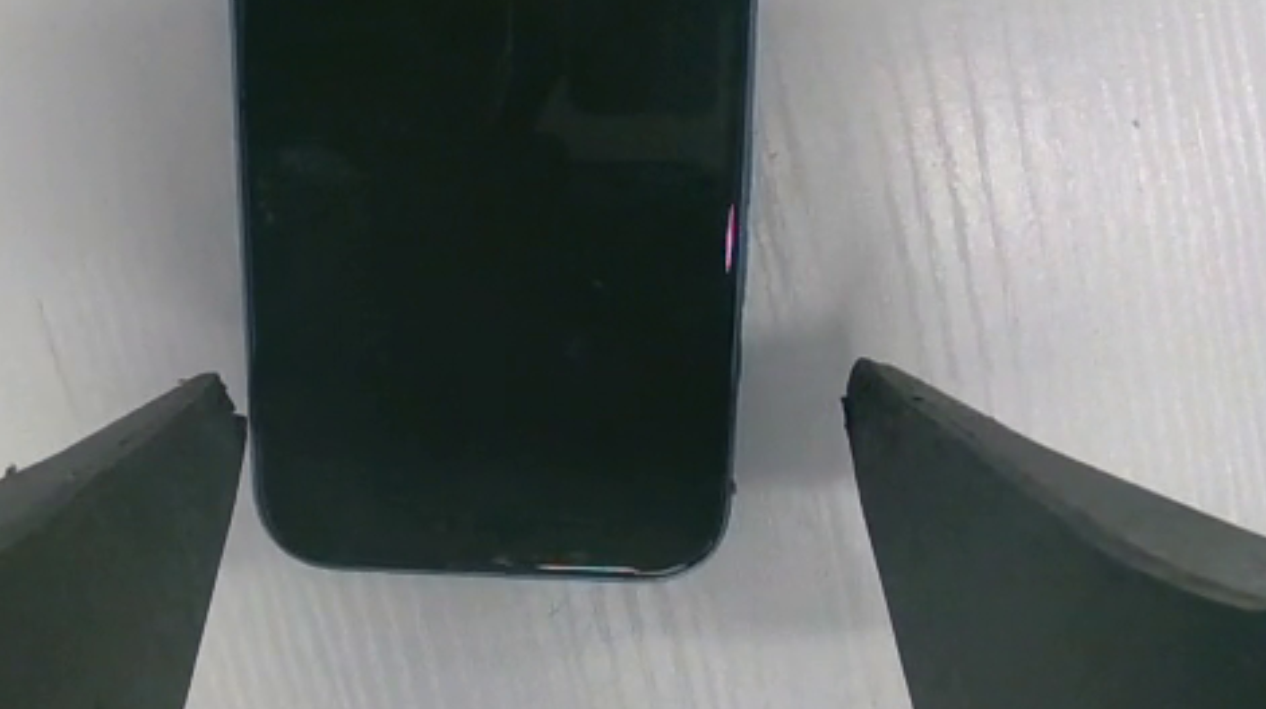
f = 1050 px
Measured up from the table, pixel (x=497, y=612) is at zero inches.
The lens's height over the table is six inches.
